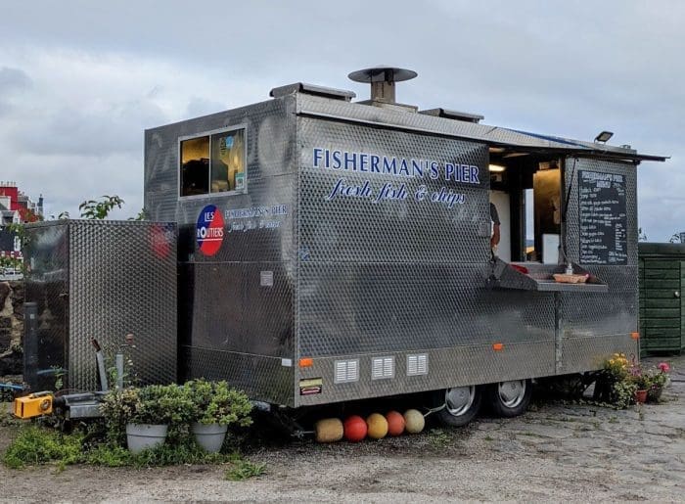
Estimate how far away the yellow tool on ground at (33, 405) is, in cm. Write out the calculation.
Opposite edges: (13, 409), (53, 401)
True size ≈ 37.9 cm
Size in the image = √((53 - 13)² + (409 - 401)²) = 41 px
Focal length ≈ 850 px
Distance from the camera = focal length × true size / size in the image = 850 × 37.9 / 41 = 785.7 cm
